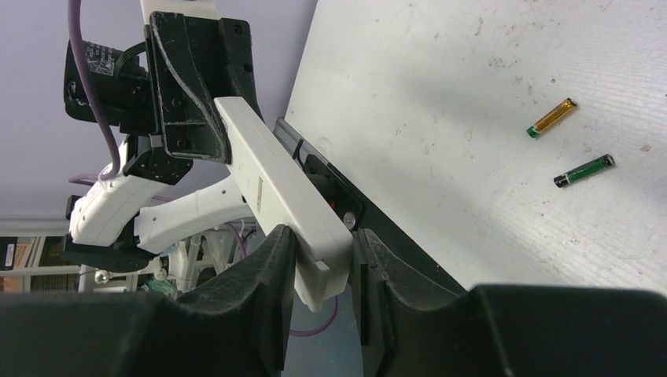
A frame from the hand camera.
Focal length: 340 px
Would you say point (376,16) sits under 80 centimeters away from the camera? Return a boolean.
true
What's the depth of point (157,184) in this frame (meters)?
~0.406 meters
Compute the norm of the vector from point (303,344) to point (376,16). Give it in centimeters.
~58.8 centimeters
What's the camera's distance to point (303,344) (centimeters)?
~64.1 centimeters
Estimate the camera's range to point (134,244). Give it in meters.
~0.526 meters
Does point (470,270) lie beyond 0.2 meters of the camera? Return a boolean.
true
